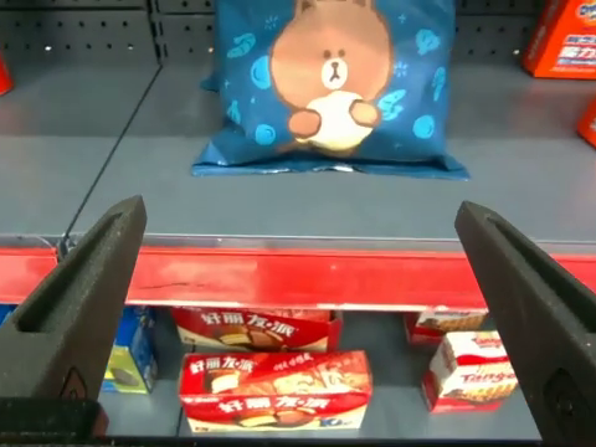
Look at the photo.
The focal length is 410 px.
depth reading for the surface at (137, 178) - 31.4 cm
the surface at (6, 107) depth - 38.9 cm
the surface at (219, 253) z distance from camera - 26.4 cm
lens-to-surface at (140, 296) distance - 27.3 cm
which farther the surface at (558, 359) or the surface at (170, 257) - the surface at (170, 257)
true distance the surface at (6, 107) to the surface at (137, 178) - 19.6 cm
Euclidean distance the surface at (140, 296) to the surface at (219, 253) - 6.4 cm
